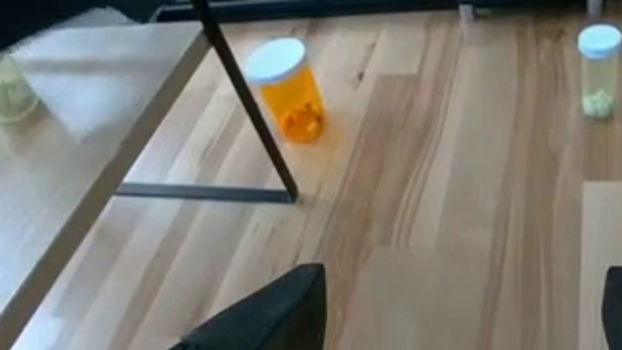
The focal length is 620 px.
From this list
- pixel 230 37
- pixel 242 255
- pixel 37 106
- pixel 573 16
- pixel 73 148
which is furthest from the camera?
pixel 230 37

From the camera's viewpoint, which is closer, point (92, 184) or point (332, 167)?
point (92, 184)

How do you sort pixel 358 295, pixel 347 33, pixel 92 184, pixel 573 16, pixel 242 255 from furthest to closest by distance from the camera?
1. pixel 347 33
2. pixel 573 16
3. pixel 242 255
4. pixel 358 295
5. pixel 92 184

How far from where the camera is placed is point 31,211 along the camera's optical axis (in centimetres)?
27.7

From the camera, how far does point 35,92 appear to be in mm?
343

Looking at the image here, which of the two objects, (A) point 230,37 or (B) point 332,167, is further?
(A) point 230,37

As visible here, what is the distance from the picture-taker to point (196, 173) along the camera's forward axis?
493mm

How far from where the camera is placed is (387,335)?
342mm

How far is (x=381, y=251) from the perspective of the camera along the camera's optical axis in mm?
383

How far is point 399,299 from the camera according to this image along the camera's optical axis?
356mm

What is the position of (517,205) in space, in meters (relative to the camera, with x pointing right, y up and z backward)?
(0.129, -0.019, -0.372)

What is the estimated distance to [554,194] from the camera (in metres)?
0.37

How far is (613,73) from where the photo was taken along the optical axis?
37.6 cm

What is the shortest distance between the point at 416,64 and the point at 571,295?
0.805ft

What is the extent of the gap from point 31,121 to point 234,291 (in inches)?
5.94

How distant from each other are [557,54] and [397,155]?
0.15 m

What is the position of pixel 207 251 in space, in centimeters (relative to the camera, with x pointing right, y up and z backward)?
(-6.7, -5.1, -43.2)

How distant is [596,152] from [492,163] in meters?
0.07

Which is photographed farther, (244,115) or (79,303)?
(244,115)

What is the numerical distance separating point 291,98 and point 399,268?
152mm

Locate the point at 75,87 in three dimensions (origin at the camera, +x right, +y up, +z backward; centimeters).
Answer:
(-11.5, 4.4, -33.7)

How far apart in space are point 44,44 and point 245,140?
0.16 metres

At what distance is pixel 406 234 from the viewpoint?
38.6cm
